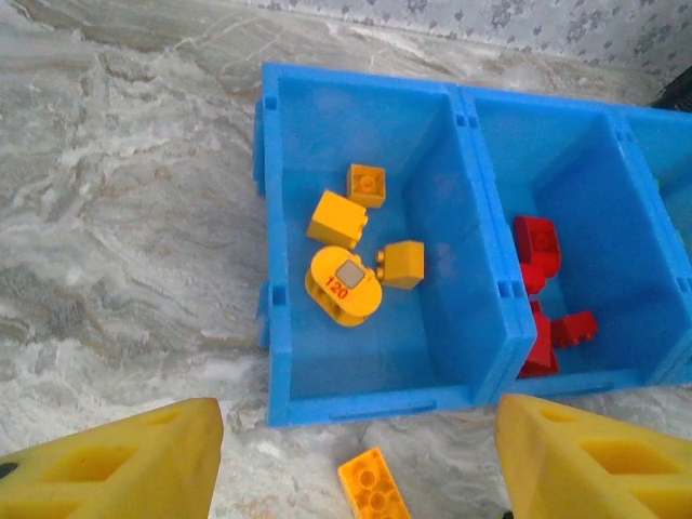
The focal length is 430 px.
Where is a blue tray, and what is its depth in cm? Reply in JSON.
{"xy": [377, 406], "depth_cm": 28.0}
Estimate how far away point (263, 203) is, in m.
0.379
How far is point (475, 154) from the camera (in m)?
0.313
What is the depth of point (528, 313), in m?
0.269
